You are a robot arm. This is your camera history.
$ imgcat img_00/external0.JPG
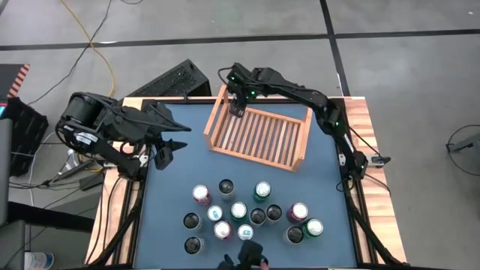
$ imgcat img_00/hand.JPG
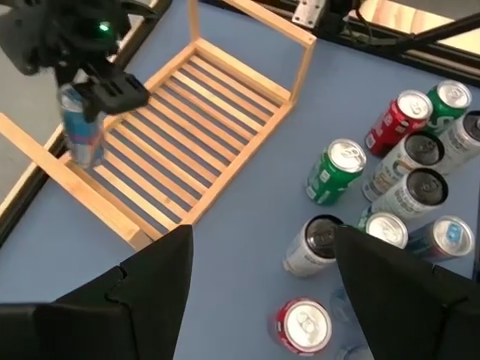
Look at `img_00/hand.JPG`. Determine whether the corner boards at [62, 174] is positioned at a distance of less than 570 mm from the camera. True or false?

True.

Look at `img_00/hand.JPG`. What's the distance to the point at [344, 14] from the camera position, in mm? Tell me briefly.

The camera is 701 mm from the point at [344, 14].

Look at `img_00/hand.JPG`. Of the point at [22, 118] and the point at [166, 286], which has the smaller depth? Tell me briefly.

The point at [166, 286] is nearer the lens.

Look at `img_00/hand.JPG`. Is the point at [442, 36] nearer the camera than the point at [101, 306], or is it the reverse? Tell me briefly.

The point at [101, 306] is closest.

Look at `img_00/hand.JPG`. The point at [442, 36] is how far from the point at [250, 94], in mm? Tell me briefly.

roughly 396 mm

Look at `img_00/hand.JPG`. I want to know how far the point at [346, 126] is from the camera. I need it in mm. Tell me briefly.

Roughly 643 mm.

